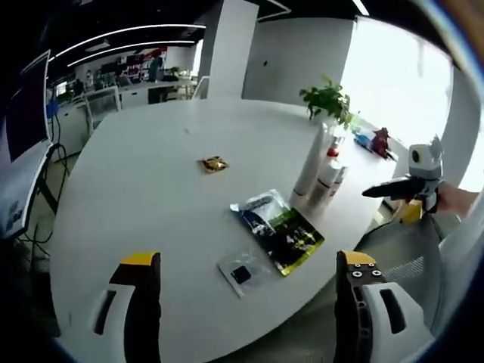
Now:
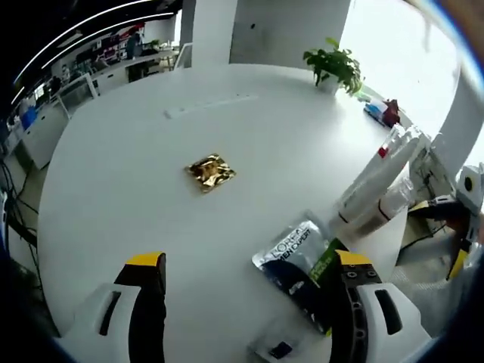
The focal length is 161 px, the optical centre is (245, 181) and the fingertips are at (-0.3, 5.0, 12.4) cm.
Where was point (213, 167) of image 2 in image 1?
[215, 162]
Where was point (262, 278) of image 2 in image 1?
[235, 219]
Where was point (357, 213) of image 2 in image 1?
[307, 188]
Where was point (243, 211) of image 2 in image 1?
[230, 184]
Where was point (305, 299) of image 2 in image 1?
[265, 240]
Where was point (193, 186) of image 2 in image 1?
[201, 170]
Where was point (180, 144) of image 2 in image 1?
[195, 149]
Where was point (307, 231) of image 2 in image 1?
[270, 199]
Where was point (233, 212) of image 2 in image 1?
[224, 184]
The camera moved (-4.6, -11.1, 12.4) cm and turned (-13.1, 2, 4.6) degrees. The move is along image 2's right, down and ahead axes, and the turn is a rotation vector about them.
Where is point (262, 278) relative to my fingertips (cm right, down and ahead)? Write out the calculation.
In image 1: (235, 219)
Lens distortion: too large to triangulate
Estimated depth ≈ 16.4 cm
Right of the camera ≈ 2.1 cm
Down from the camera ≈ 11.5 cm
From the fingertips = (right, down, depth) − fingertips = (2.1, 11.5, 16.4) − (-0.3, 5.0, 12.4) = (2.4, 6.5, 4.0) cm
Between the fingers? no
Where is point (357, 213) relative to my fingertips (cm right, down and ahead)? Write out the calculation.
In image 1: (307, 188)
Lens distortion: too large to triangulate
Estimated depth ≈ 17.2 cm
Right of the camera ≈ 14.9 cm
Down from the camera ≈ 4.3 cm
From the fingertips = (right, down, depth) − fingertips = (14.9, 4.3, 17.2) − (-0.3, 5.0, 12.4) = (15.2, -0.7, 4.8) cm
Between the fingers? no
